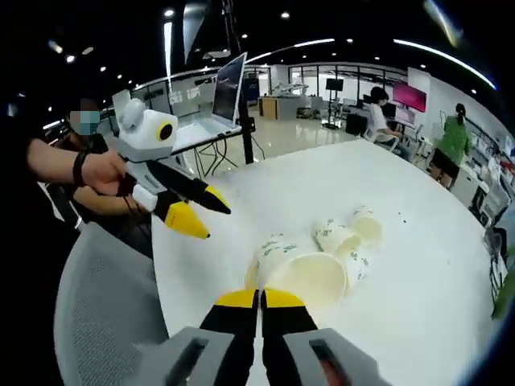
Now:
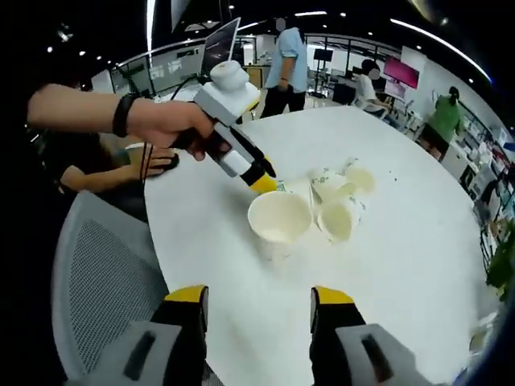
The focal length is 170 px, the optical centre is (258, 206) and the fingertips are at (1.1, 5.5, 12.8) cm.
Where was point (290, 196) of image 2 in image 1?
[285, 254]
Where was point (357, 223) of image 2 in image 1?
[358, 280]
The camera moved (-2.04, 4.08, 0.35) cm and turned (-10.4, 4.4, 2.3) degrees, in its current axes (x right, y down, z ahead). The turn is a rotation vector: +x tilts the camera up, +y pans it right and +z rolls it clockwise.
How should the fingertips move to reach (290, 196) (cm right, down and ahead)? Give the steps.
Match in image 1: (285, 254)
Lens distortion: too large to triangulate
Estimated depth ≈ 21.6 cm
Right of the camera = (x - centre x) * depth / focal length = (290 - 258) * 21.6 / 170 = 4.1 cm
Down from the camera = (y - centre y) * depth / focal length = (196 - 206) * 21.6 / 170 = -1.3 cm
From the fingertips = (right, down, depth) - fingertips = (4.1, -1.3, 21.6) - (1.1, 5.5, 12.8) = (3.0, -6.8, 8.8) cm
Is that point where the fingertips would close? no
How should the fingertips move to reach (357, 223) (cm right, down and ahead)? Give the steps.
Match in image 1: (358, 280)
Lens distortion: too large to triangulate
Estimated depth ≈ 22.9 cm
Right of the camera ≈ 15.3 cm
Down from the camera ≈ 2.6 cm
From the fingertips = (right, down, depth) - fingertips = (15.3, 2.6, 22.9) - (1.1, 5.5, 12.8) = (14.2, -2.9, 10.1) cm
Is that point where the fingertips would close? no
